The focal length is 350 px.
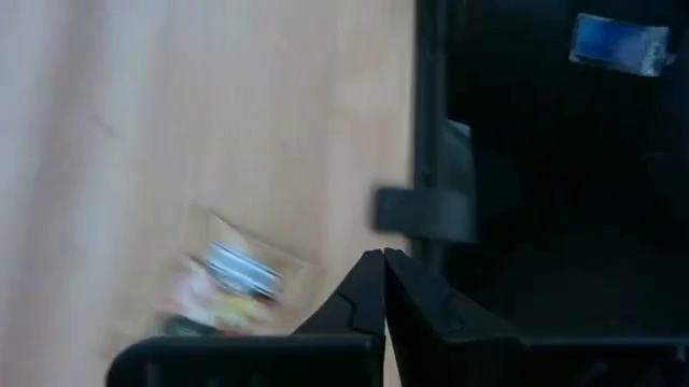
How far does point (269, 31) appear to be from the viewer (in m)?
0.190

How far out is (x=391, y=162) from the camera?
19.2cm

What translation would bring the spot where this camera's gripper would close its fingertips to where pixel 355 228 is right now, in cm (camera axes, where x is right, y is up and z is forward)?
(-0.6, 0.3, 7.4)

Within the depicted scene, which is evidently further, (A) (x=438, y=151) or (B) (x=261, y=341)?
(A) (x=438, y=151)

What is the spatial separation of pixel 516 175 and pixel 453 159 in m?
0.041

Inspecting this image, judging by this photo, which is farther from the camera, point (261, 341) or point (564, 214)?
point (564, 214)

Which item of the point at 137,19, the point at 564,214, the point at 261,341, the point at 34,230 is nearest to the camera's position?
the point at 261,341

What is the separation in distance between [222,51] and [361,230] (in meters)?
0.120

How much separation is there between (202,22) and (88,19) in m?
0.054

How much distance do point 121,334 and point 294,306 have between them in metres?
0.079

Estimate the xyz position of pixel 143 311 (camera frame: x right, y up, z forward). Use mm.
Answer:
(-94, -52, 159)

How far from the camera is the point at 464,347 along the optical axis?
50 millimetres

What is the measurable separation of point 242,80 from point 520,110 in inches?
6.50

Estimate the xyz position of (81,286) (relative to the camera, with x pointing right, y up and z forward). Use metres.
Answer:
(-0.121, -0.041, 0.157)

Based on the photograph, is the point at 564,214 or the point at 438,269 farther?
the point at 564,214

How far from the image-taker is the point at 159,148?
0.561ft

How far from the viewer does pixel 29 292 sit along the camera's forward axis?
0.153 meters

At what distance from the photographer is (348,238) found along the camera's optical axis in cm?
18.2

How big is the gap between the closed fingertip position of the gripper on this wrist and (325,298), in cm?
7.7

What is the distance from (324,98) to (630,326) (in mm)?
224

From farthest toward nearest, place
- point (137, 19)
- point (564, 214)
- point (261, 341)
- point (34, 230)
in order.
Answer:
point (564, 214) → point (137, 19) → point (34, 230) → point (261, 341)

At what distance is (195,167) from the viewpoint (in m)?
0.173

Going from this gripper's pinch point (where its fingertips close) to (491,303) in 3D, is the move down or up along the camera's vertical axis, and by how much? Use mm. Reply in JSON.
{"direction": "down", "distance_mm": 40}

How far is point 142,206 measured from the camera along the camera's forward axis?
0.544 feet

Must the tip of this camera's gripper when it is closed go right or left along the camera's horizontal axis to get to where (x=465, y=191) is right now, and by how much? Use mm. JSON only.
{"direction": "right", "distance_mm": 57}

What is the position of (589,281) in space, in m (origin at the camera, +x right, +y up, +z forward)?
(0.145, -0.050, 0.207)

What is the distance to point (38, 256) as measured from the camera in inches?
6.11
